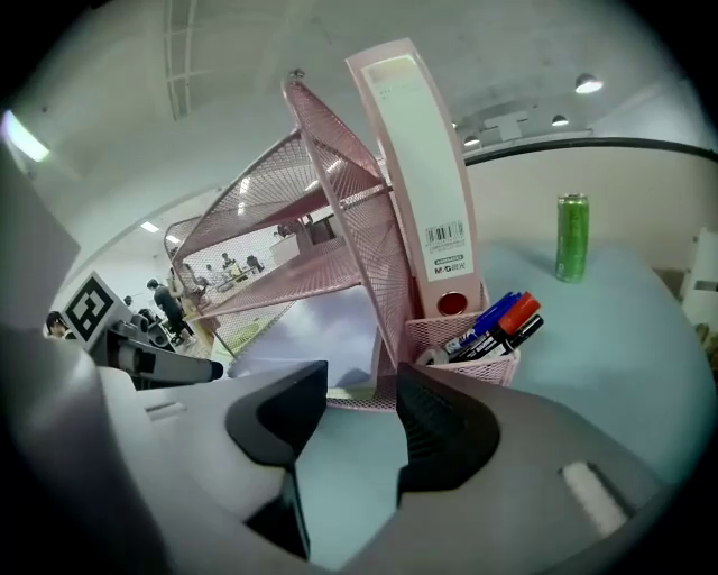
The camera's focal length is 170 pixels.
### Which is nearest the camera out of point (487, 268) and point (434, 334)?
point (434, 334)

### Say the depth of point (472, 326).
13.5 centimetres

### Point (222, 167) is how far from the camera?
168.3 centimetres

### How far does the camera sit from point (496, 215)?
41.5 centimetres

### Estimate how far point (472, 326) lies from point (496, 215) in the physical scene.
48.4 centimetres

### Find the distance between point (484, 153) and the camera.
37.3 centimetres

